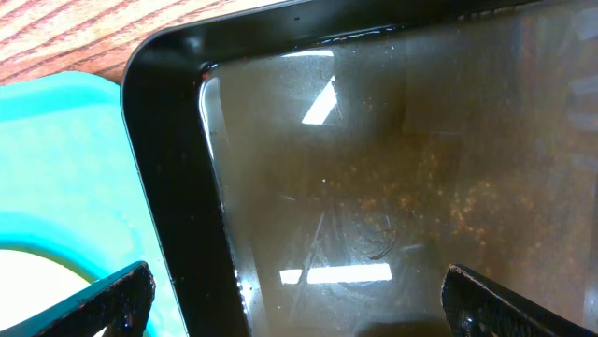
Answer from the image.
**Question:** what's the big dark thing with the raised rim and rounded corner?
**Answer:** It's a black tray.

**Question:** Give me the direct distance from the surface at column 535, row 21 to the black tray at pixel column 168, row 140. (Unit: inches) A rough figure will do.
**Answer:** It's about 6 inches.

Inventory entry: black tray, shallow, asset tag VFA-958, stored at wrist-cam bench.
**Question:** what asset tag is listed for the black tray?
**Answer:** The listed asset tag is VFA-958.

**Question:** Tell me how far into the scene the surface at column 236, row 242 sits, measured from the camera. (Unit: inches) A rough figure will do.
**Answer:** That's 6 inches.

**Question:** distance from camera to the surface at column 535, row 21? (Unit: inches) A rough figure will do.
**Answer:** 4 inches, roughly.

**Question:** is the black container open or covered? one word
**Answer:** Open

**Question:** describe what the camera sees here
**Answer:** A black tray with a shiny, brown-speckled bottom sits on a wood-grain surface beside a turquoise item, with dark gripper tips at the lower edge.

